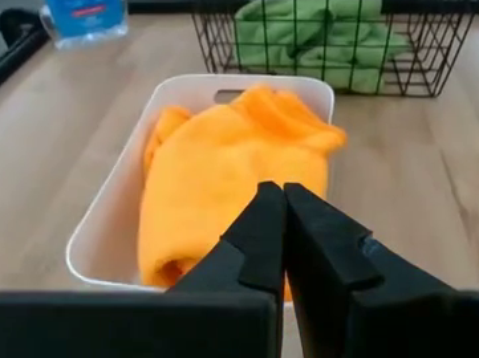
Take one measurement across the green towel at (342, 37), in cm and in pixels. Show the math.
True size ≈ 18.1 cm
Edges: (237, 15), (403, 51)
Size in the image = √((403 − 237)² + (51 − 15)²) = 170 px
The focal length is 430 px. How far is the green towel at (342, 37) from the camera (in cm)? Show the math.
Distance from the camera = focal length × true size ÷ size in the image = 430 × 18.1 ÷ 170 = 45.8 cm
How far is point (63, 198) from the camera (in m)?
0.364
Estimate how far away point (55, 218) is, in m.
0.347
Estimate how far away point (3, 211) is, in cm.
35.5
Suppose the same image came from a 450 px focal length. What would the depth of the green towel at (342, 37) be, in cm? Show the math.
Distance from the camera = focal length × true size ÷ size in the image = 450 × 18.1 ÷ 170 = 47.9 cm
